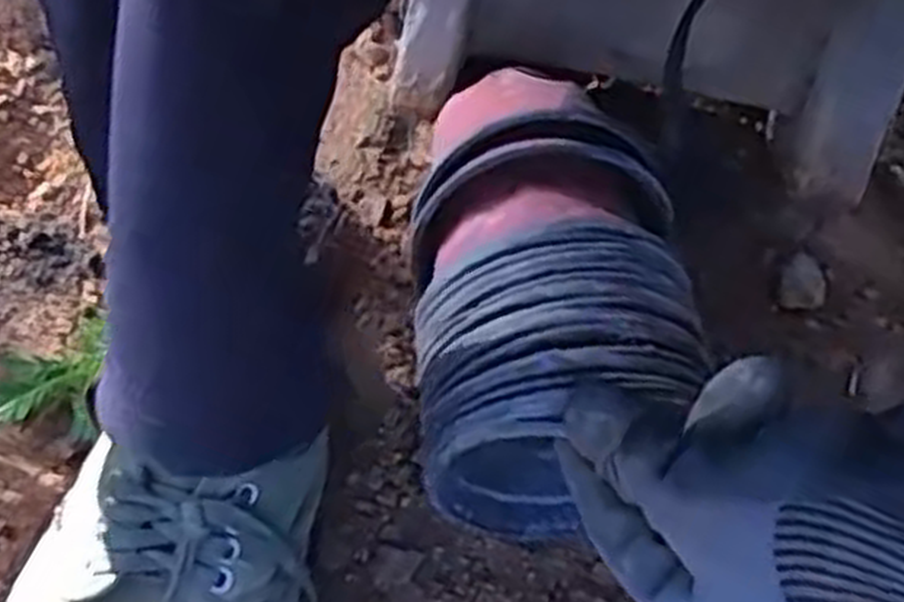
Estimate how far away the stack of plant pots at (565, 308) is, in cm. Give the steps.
Endpoints: (523, 70), (550, 540)
True span ≈ 17.6 cm
Span in the image = sqrt((550 - 523)^2 + (540 - 70)^2) = 471 px
Focal length ≈ 1060 px
Depth = focal length * true span / span in the image = 1060 * 17.6 / 471 = 39.6 cm
